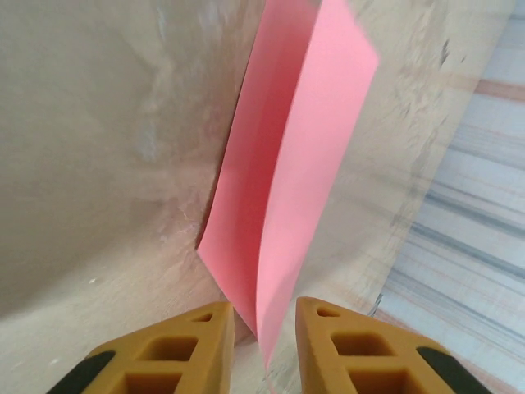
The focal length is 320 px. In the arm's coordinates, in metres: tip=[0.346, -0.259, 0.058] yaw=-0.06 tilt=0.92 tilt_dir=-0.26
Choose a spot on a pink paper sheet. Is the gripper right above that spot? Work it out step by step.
Pink paper sheet: at (312, 65)
Spot straight below the gripper: (173, 250)
Gap right in the picture ~ 0.076 m
Gap up in the picture ~ 0.051 m
Picture right, in the arm's axes = (cos(yaw), sin(yaw)) = (cos(-0.06), sin(-0.06)) = (0.998, -0.060)
Picture up, in the arm's axes = (-sin(yaw), cos(yaw)) = (0.060, 0.998)
Move = gap right * picture right + gap up * picture up = 0.076 * (0.998, -0.060) + 0.051 * (0.060, 0.998) = (0.079, 0.046) m
New position = tip + move = (0.346, -0.259) + (0.079, 0.046) = (0.425, -0.213) m
Length of the move = sqrt(0.079**2 + 0.046**2) = 0.091 m
Lined up (within 0.02 m)? 0.091 >= 0.02, so no
